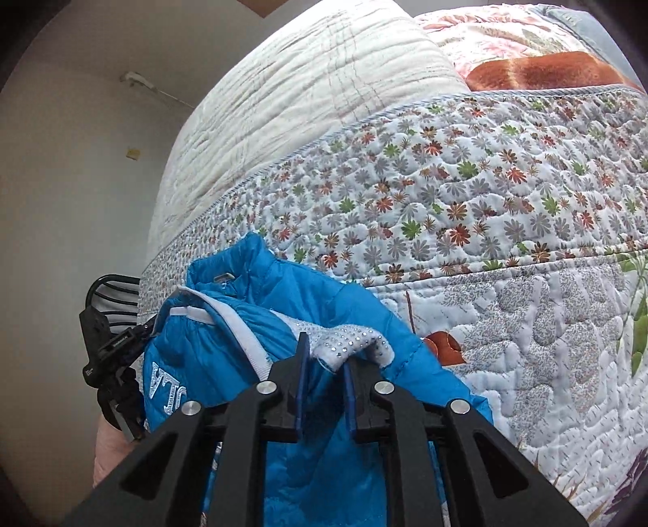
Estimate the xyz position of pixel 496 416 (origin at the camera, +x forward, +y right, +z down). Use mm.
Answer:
(100, 98, 79)

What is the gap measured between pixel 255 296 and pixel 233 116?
409 millimetres

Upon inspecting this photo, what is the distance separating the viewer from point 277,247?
22.8 centimetres

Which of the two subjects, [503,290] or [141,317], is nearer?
[503,290]

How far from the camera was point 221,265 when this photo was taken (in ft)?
0.854

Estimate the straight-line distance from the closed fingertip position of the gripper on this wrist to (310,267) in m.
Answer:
0.083

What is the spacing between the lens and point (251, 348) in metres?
0.141

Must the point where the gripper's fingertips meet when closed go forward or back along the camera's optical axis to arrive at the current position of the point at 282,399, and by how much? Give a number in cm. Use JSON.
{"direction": "back", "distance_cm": 5.8}

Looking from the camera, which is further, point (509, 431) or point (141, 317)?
point (141, 317)

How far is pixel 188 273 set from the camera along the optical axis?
1.022 feet

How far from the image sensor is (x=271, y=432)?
0.200ft

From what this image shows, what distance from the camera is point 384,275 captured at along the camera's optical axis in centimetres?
15.9

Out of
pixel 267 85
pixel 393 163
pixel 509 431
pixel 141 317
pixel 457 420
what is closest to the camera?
pixel 457 420

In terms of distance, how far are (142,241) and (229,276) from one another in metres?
1.291

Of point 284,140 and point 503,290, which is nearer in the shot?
point 503,290

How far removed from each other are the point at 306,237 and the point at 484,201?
13.9 centimetres

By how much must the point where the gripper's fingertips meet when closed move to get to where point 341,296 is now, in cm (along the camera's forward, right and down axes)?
(3.1, 1.0, -2.3)

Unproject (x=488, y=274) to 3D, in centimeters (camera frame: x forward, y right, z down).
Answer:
(12.0, 9.3, -0.1)

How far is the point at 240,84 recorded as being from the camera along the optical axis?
45.1cm

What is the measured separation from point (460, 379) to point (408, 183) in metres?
0.129

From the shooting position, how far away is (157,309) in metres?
0.472

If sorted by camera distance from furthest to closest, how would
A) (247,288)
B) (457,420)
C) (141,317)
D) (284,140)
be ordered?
1. (141,317)
2. (284,140)
3. (247,288)
4. (457,420)

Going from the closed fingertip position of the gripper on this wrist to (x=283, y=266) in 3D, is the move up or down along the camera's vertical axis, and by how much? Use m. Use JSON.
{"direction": "up", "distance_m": 0.044}

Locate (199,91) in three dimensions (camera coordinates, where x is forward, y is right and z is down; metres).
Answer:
(1.121, -0.787, -1.176)

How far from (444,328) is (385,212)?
0.086 metres

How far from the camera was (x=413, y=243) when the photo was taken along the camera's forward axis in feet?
0.492

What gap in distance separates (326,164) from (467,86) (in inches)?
6.01
